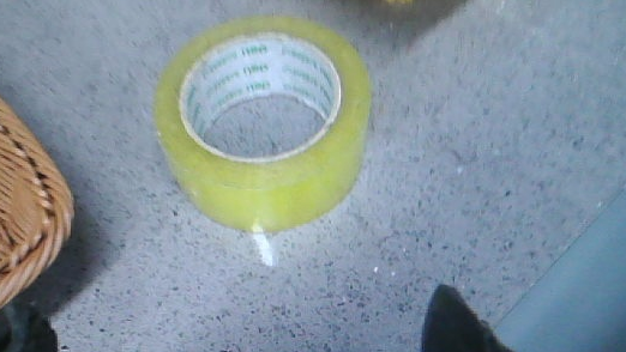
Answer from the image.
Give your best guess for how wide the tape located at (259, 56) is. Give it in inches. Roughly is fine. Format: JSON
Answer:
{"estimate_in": 4}
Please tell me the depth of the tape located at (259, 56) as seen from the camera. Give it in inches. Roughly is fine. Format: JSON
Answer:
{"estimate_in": 13}
